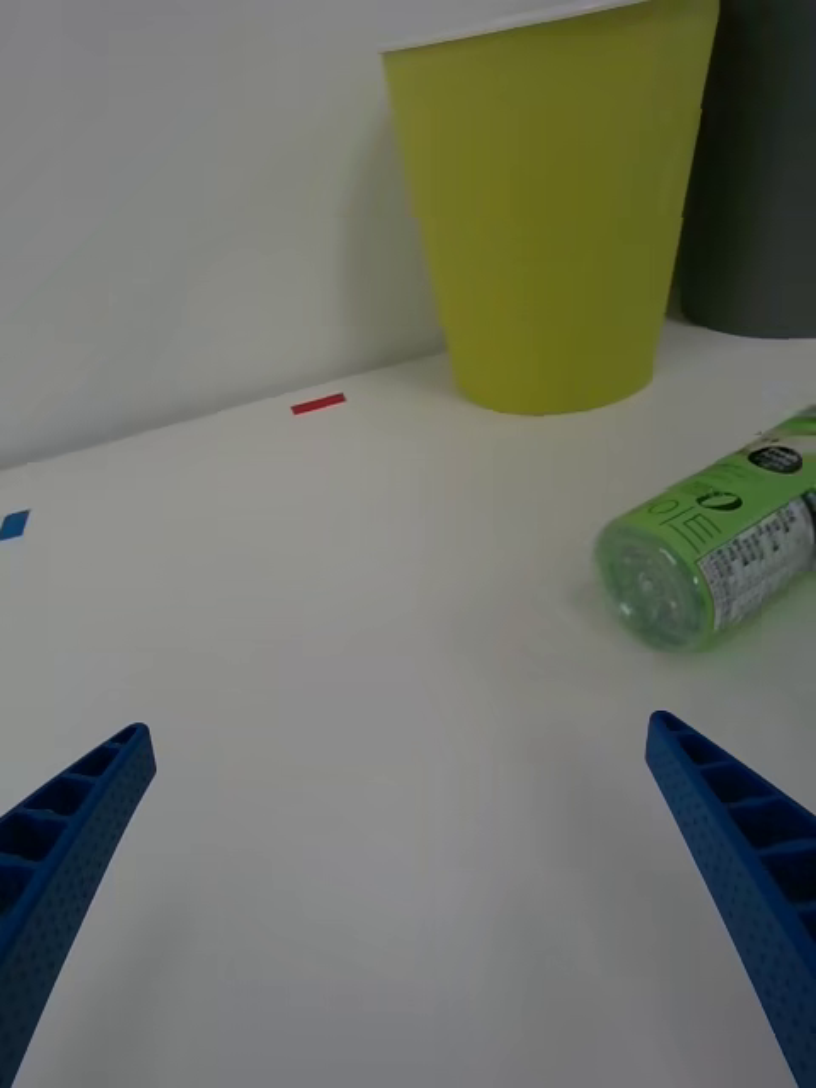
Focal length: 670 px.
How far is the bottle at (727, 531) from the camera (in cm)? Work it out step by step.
Actual size ≈ 5.8 cm
Opposite edges: (696, 477), (767, 599)
Size in the image = √((767 − 696)² + (599 − 477)²) = 141 px
Distance = focal length × actual size / size in the image = 670 × 5.8 / 141 = 27.6 cm
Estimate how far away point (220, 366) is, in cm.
56.6
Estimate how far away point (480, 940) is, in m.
0.21
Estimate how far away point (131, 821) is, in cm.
26.4
